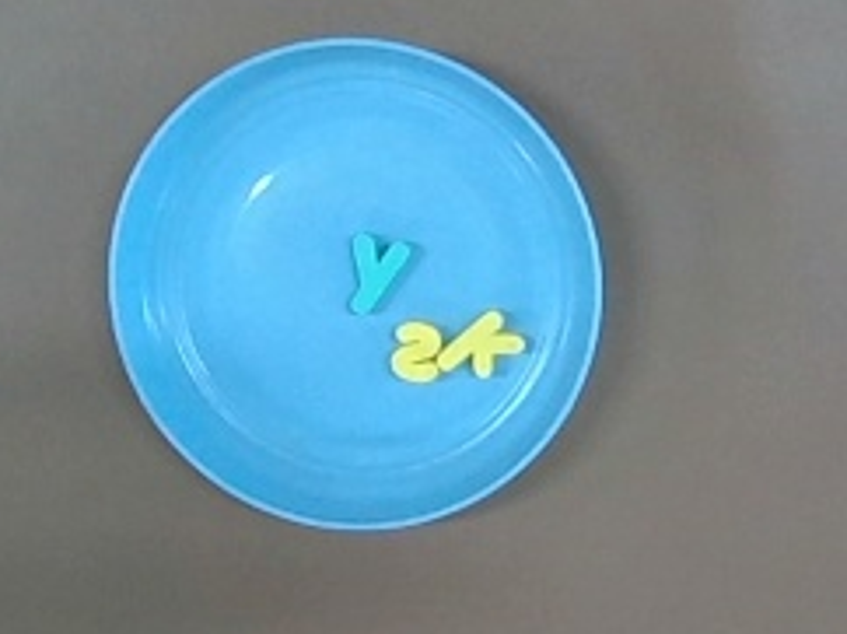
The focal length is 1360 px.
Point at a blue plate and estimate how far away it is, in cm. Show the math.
Location: (316, 145)
Edge pixels: (110, 283), (600, 283)
Span in the image = 600 - 110 = 490 px
True span ≈ 19.6 cm
Depth = focal length * true span / span in the image = 1360 * 19.6 / 490 = 54.4 cm
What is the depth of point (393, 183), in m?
0.556
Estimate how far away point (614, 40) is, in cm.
55.0
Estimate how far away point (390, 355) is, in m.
0.565
